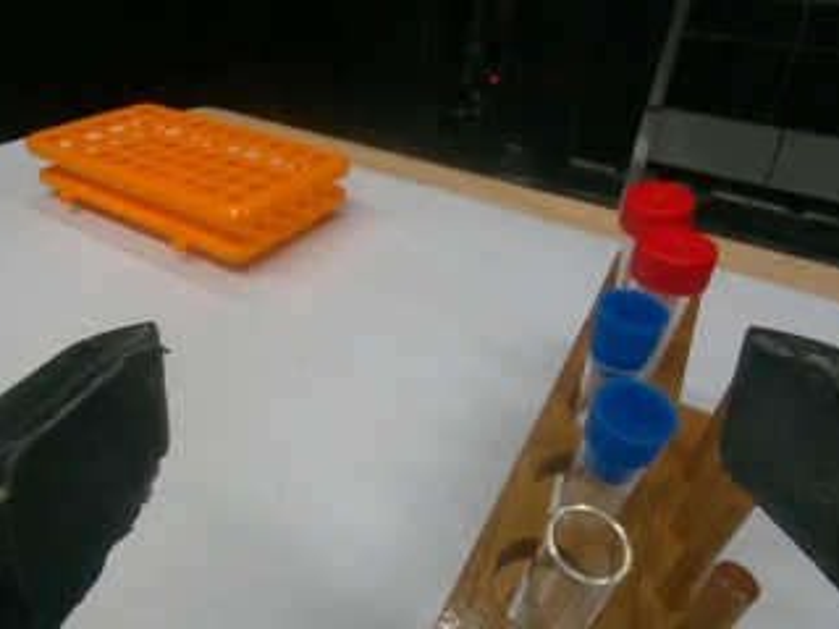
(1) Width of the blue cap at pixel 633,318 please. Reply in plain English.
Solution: The width across the blue cap at pixel 633,318 works out to 1.5 cm.
